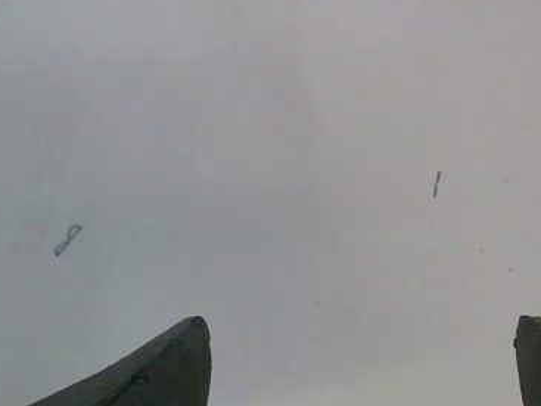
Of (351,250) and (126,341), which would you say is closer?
(126,341)

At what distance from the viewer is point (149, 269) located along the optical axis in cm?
23.0

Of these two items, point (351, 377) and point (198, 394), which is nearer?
point (198, 394)

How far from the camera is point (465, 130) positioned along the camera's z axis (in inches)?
11.00

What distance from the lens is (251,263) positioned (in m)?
0.238

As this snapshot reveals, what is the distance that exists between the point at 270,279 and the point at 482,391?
9.7cm

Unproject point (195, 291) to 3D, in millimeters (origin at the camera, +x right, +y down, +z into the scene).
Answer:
(-26, 32, 231)

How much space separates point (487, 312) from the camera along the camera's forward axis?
253mm

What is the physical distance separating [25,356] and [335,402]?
104 millimetres

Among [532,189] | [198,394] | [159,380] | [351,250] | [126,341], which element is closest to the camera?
[159,380]

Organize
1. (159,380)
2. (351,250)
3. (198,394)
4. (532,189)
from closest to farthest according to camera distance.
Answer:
1. (159,380)
2. (198,394)
3. (351,250)
4. (532,189)

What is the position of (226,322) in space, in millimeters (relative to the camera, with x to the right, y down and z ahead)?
(-15, 43, 229)

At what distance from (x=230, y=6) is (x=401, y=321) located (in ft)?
0.475

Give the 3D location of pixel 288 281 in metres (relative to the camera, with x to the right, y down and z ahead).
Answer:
(0.007, 0.029, 0.239)

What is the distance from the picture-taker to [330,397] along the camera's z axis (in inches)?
8.99

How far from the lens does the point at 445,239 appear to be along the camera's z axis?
26.0 centimetres

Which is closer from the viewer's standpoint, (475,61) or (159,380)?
(159,380)

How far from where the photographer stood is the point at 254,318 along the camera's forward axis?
0.232 m

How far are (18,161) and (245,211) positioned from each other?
78 millimetres

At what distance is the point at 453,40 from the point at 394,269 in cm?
11.7

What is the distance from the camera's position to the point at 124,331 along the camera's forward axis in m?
0.221

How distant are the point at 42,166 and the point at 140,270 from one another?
49 mm

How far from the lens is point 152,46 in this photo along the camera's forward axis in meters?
0.258
